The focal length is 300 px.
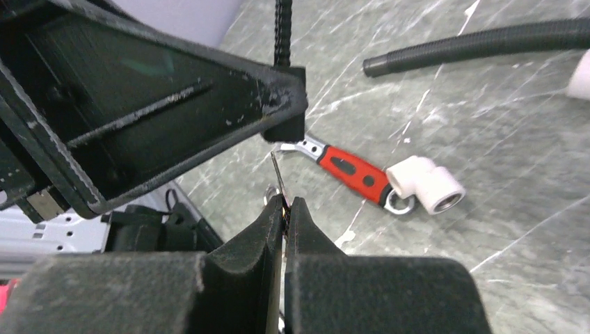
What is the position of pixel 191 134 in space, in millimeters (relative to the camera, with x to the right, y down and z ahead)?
(-40, -11, 112)

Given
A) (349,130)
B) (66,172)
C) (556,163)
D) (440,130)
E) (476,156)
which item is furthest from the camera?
(349,130)

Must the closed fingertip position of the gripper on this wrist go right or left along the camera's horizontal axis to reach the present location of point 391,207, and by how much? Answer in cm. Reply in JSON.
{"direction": "right", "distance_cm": 10.1}

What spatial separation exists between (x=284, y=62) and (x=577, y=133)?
267 mm

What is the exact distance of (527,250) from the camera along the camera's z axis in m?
0.245

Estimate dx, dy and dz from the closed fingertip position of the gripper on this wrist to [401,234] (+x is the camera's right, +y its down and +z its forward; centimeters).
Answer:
(11.0, 5.2, 16.2)

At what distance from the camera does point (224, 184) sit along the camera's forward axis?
520 millimetres

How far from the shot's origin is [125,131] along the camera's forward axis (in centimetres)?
10.7

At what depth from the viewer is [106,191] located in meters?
0.101

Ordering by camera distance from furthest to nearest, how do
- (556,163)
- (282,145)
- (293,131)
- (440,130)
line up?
(282,145)
(440,130)
(556,163)
(293,131)

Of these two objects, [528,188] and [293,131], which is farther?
[528,188]

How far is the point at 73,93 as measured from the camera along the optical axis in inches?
3.95

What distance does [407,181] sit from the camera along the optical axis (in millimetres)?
284

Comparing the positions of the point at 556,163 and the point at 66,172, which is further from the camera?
the point at 556,163

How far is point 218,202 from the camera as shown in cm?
51.6

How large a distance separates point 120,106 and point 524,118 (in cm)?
31.7

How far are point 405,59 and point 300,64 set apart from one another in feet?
0.620

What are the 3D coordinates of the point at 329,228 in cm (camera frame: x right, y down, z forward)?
(3.5, 7.6, 36.6)

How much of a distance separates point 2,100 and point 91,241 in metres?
0.364

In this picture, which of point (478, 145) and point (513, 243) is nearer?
point (513, 243)

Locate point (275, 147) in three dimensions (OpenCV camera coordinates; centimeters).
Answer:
(-3.9, -2.7, 46.5)

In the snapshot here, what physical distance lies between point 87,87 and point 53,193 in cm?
3.6

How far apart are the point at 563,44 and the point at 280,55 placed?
285mm

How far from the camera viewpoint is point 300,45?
19.71 inches

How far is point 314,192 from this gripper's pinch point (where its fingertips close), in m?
0.248

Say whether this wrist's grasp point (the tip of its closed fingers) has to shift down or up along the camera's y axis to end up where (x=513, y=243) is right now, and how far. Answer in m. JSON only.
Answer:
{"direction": "down", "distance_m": 0.047}

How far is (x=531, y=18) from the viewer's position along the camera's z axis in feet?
0.961
